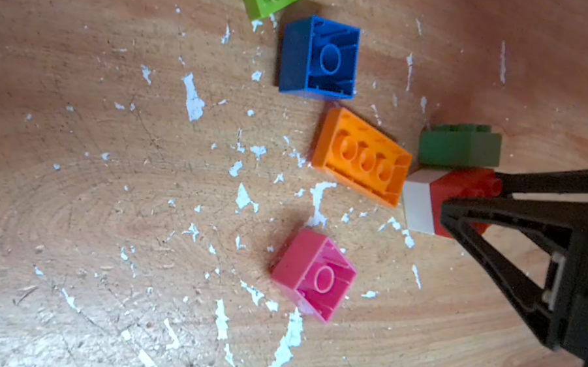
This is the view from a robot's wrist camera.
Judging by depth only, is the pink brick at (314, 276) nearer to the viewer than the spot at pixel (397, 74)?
Yes.
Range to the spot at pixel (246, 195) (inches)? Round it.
~9 in.
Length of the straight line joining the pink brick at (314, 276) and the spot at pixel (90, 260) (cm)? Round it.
~11 cm.
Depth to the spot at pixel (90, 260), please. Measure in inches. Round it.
~7 in.
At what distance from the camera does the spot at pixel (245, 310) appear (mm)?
~229 mm.
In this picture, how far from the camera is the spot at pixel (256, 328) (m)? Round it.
~0.24 m.
